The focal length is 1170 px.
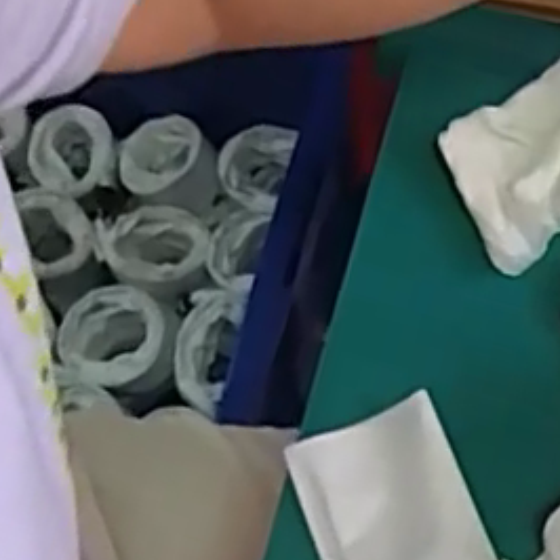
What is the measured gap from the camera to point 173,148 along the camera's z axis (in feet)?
3.749

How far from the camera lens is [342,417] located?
433 millimetres

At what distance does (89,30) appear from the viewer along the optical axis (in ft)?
1.037

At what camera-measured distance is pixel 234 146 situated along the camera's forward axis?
3.681ft

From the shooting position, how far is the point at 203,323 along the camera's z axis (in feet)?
3.467

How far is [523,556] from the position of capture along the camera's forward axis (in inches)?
15.88

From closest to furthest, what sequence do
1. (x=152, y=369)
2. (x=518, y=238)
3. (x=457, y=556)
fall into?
1. (x=457, y=556)
2. (x=518, y=238)
3. (x=152, y=369)

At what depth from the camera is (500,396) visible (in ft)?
1.408

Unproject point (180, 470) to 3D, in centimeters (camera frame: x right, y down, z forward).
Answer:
(-5.0, 9.6, 60.1)

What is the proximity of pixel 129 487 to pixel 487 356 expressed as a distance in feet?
0.758

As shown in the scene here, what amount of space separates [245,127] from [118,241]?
160 mm

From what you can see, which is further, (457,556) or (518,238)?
(518,238)

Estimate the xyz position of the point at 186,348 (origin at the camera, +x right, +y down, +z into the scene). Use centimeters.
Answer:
(-8.3, 6.0, 105.3)

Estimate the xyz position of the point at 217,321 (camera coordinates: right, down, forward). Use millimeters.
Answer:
(-55, 36, 1053)

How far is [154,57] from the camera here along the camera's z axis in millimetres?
378

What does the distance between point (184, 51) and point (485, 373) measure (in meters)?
0.164

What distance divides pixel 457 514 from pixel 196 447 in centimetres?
23.3

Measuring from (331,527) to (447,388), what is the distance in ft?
0.220

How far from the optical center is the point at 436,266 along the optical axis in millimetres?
460

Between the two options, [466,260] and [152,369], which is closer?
[466,260]

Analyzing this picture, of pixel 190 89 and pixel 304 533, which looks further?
pixel 190 89

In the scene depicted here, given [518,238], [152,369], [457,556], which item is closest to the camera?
[457,556]

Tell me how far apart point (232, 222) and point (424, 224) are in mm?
646
